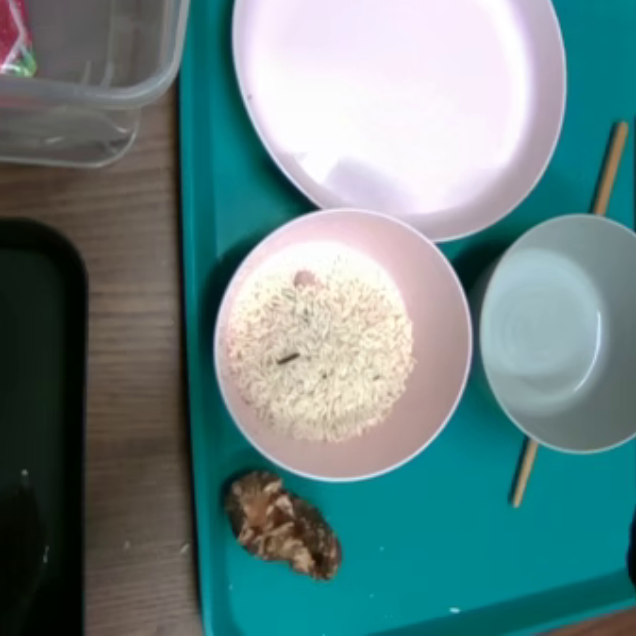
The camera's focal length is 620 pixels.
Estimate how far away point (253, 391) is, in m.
0.285
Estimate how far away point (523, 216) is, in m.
0.355
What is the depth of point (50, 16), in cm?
26.8
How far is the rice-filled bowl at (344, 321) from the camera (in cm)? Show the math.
Actual size ≈ 12.0 cm
Edges: (343, 210), (343, 480)
Size in pixels = 480 - 210 = 270 px
Depth = focal length · actual size / size in pixels = 620 · 12.0 / 270 = 27.6 cm
